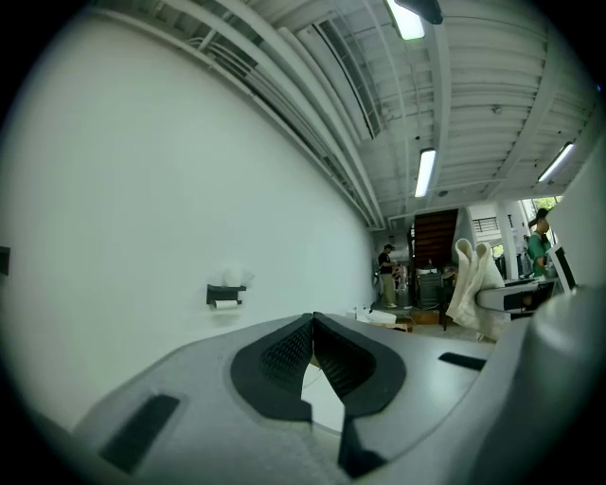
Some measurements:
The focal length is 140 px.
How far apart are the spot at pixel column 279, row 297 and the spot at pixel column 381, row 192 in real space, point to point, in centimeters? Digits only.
283.4
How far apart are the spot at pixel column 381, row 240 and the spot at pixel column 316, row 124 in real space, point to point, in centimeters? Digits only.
447.4
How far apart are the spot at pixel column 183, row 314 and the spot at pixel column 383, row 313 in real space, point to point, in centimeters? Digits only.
284.3
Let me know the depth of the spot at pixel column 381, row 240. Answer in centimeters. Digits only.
466.2
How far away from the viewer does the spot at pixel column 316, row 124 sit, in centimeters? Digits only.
110.1
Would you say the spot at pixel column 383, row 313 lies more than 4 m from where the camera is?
No
